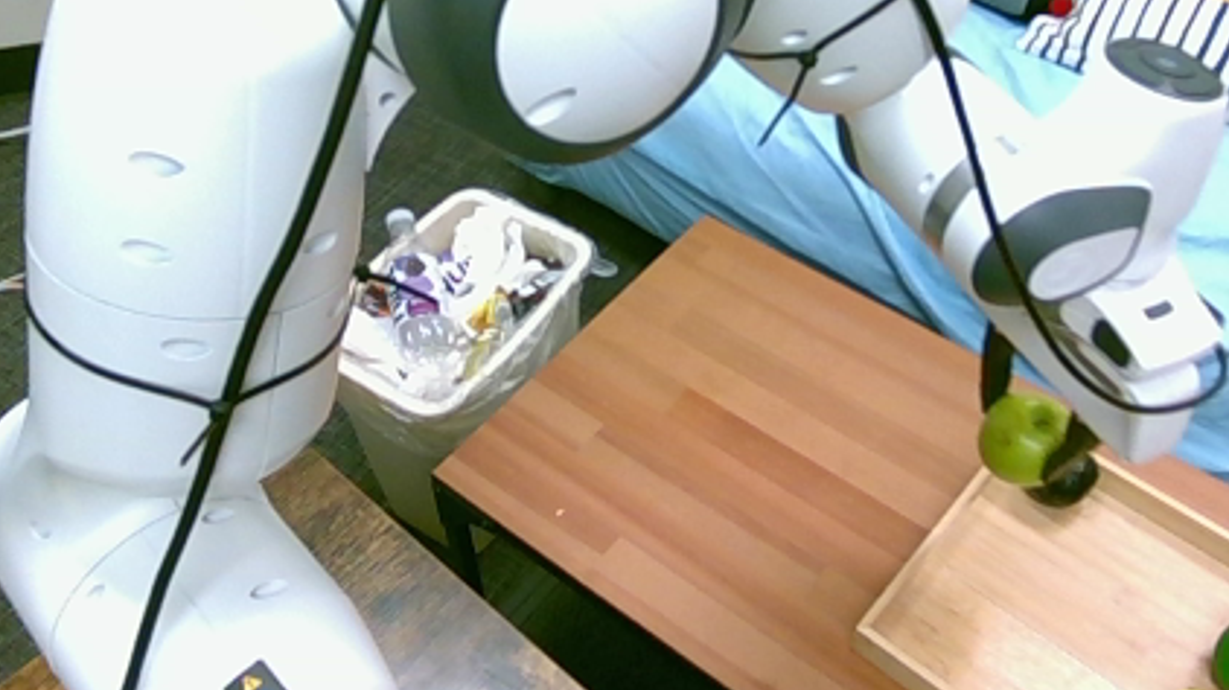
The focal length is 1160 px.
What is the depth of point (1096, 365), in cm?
75.4
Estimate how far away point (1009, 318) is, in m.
0.83
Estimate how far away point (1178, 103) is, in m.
0.62
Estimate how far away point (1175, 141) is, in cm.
63.1
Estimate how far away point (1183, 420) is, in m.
0.73
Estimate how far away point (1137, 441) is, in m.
0.73
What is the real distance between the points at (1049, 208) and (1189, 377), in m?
0.19
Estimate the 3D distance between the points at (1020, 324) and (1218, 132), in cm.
21.3
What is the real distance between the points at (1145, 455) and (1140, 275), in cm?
12.1
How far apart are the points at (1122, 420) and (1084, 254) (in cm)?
16.2
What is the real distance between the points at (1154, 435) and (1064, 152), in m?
0.21
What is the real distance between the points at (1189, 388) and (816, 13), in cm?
42.6
